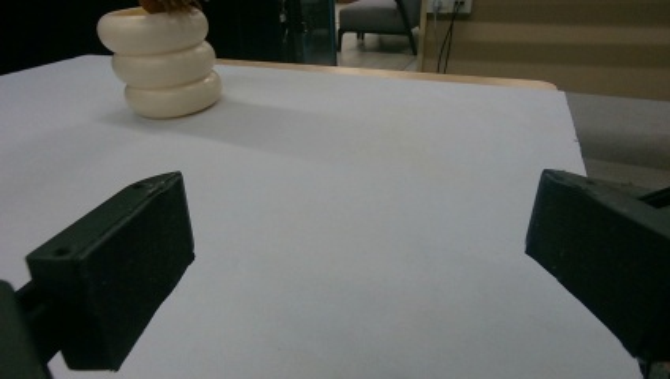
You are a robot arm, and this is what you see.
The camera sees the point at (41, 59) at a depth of 112.5 centimeters.
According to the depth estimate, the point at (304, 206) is 22.5 centimeters from the camera.
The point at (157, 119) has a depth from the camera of 36.8 centimeters.
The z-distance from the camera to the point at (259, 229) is 20.9 centimeters.
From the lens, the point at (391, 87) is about 41.0 centimeters away.
